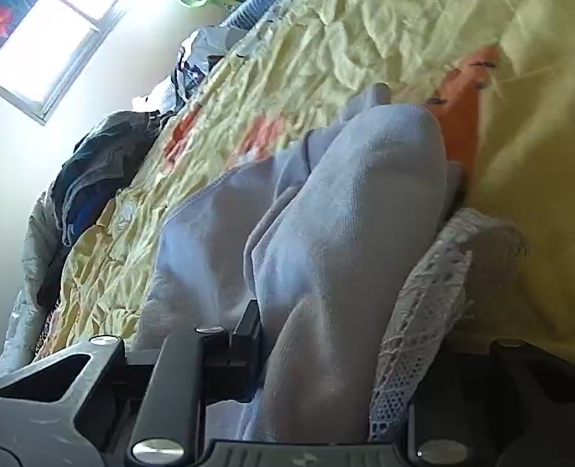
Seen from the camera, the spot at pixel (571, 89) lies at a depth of 129 mm.
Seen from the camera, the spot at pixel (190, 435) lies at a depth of 63 mm.
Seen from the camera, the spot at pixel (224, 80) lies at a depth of 624 mm.
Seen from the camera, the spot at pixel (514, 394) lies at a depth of 69 mm.
